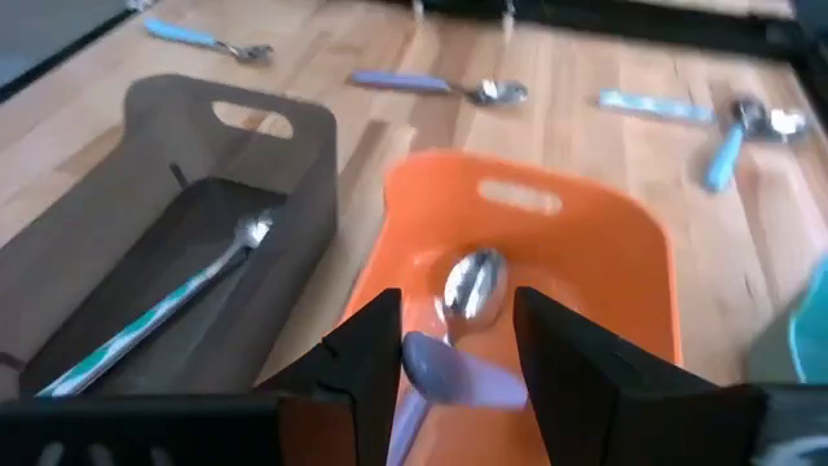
Would a small leftward shift of the gripper, as seen by the wrist camera, take it away from or toward the light blue handle @ column 722, row 167?
away from
If both were identical tools, which would look larger to this wrist camera, the light blue handle @ column 722, row 167 or the teal-handled spoon @ column 84, row 373?
the teal-handled spoon
Raising the minimum range of a depth filter until one of the teal-handled spoon @ column 84, row 373 or the light blue handle @ column 722, row 167 is dropped, which goes first?
the teal-handled spoon
Scanning the photo bottom row first and moving up, which gets encountered earlier, the light blue handle @ column 722, row 167 or the teal-handled spoon @ column 84, row 373?
the teal-handled spoon
Counting objects from the left edge of the photo, would the light blue handle @ column 722, row 167 be counted before the teal-handled spoon @ column 84, row 373?
no
